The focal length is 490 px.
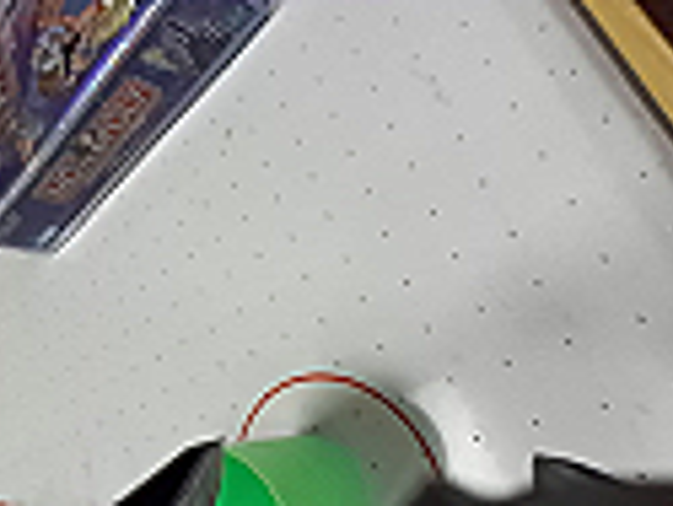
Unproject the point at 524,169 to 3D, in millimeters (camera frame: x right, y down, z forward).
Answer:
(81, -36, 217)

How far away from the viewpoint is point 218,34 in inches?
11.67

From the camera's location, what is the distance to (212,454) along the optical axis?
0.344ft

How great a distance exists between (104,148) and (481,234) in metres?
0.256

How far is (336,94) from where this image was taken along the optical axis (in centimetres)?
27.2

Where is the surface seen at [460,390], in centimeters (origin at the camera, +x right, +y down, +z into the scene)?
(5.5, 6.1, 22.1)

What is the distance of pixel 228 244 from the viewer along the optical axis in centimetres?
30.0

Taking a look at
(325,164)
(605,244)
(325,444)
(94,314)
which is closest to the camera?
(605,244)

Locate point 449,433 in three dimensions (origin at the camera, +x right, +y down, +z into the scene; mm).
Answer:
(50, 81, 221)

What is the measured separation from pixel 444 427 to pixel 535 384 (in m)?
0.044

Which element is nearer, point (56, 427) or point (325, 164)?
point (325, 164)

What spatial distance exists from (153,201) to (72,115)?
0.249 ft

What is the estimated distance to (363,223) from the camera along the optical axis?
255mm

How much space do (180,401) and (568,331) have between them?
0.229 metres

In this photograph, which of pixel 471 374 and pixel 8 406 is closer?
pixel 471 374

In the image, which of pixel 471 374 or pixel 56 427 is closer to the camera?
pixel 471 374

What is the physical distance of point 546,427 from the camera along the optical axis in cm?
20.2

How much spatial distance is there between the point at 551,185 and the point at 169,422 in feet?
0.858

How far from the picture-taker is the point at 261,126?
0.976 feet

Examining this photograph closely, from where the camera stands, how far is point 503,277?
217mm

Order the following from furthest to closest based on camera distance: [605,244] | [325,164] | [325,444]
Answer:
[325,164] > [325,444] > [605,244]

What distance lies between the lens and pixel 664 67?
0.182 metres

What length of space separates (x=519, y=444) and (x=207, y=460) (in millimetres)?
151
